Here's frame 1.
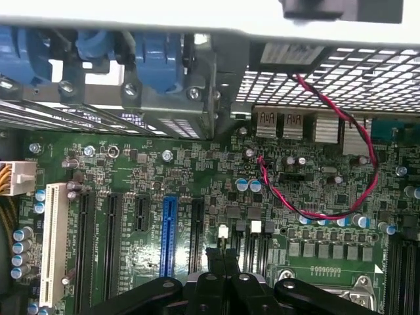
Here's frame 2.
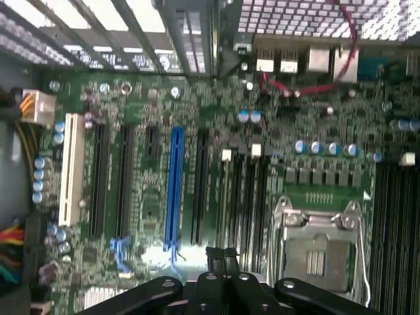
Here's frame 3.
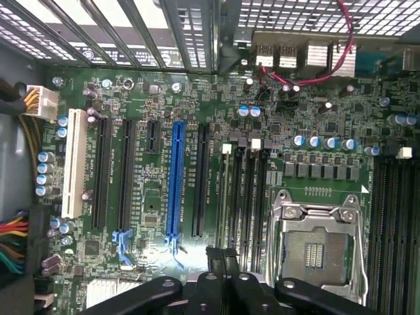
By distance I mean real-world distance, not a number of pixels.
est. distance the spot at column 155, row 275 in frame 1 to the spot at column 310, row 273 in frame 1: 11.5 centimeters
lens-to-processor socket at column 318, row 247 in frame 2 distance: 20.4 centimeters
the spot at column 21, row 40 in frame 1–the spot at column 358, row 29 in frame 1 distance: 8.0 centimeters
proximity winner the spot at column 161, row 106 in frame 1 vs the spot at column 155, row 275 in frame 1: The spot at column 161, row 106 in frame 1
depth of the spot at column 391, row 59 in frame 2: 19.1 centimeters
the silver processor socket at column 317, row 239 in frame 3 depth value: 20.7 centimeters
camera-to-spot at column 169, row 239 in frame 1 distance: 18.4 centimeters
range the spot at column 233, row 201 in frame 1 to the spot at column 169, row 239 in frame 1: 5.4 centimeters
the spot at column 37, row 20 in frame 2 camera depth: 13.6 centimeters
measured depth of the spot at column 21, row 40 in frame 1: 6.8 centimeters
